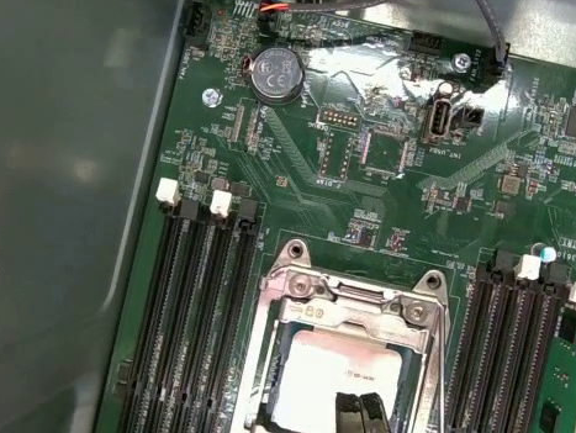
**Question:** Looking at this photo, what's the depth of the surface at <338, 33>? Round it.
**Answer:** 8 inches

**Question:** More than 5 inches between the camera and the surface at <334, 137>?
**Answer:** yes

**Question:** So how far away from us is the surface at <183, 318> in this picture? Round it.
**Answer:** 8 inches

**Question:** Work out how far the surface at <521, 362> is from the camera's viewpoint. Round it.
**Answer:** 7 inches

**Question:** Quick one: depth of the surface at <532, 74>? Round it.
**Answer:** 7 inches

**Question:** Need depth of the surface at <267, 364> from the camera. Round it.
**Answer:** 7 inches

